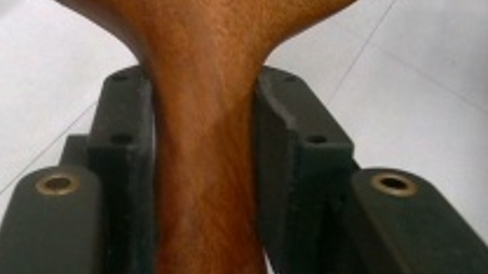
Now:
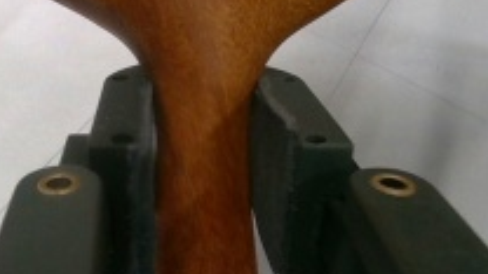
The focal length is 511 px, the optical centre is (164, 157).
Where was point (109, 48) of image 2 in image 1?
hidden
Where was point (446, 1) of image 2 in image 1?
out of view
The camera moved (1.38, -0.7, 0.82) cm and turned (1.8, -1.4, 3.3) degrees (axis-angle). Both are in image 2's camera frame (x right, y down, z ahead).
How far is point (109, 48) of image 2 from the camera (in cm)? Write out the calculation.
In image 1: hidden, so can't triangulate
Depth by eye ≈ 27.3 cm
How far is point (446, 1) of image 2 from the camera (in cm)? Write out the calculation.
In image 1: out of view, so can't triangulate
Depth by eye ≈ 33.9 cm
